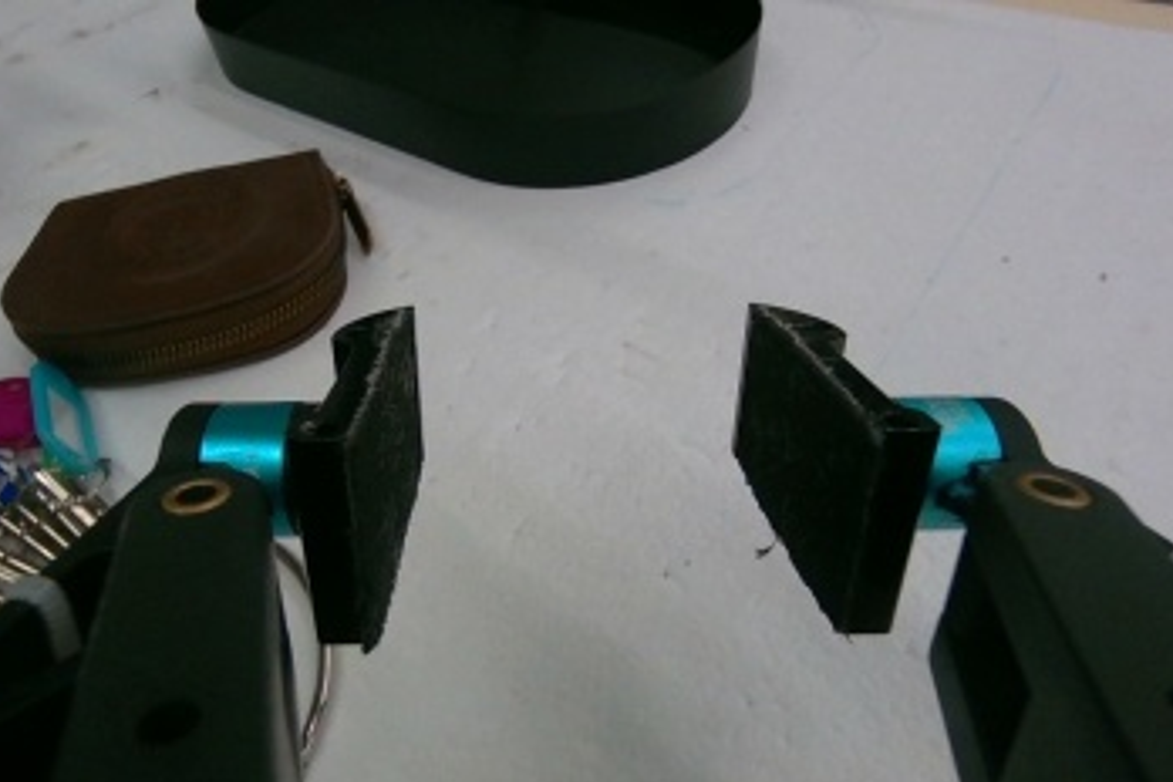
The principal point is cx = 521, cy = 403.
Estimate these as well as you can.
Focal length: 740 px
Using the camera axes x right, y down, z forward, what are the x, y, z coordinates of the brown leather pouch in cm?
[-10.6, -3.9, 22.5]

